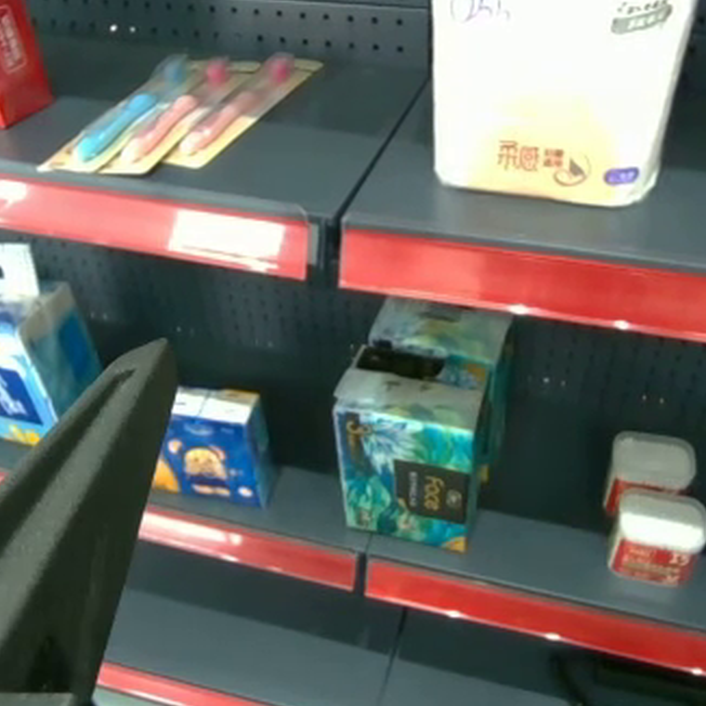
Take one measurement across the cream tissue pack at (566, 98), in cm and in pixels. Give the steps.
True size ≈ 15.3 cm
Endpoints: (434, 98), (672, 98)
Apparent size = 672 − 434 = 238 px
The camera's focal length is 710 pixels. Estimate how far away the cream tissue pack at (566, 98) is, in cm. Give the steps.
Distance from the camera = focal length × true size ÷ apparent size = 710 × 15.3 ÷ 238 = 45.6 cm
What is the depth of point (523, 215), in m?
0.486
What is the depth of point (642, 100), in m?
0.444
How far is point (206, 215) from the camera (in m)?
0.494
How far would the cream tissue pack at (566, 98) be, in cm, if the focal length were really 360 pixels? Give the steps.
Distance from the camera = focal length × true size ÷ apparent size = 360 × 15.3 ÷ 238 = 23.1 cm
